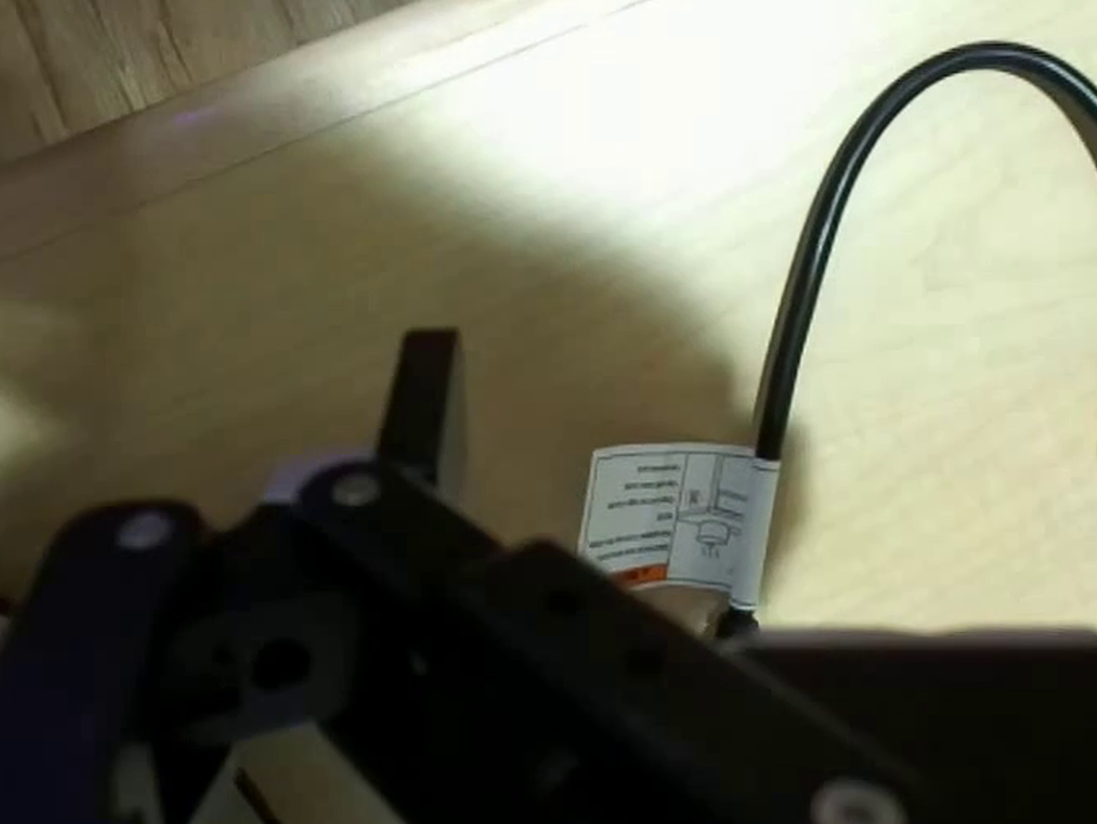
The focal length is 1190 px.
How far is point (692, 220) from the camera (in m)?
0.355
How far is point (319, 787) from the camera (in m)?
0.369
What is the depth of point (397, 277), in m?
0.352
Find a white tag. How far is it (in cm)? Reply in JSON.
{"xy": [668, 489], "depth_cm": 35.8}
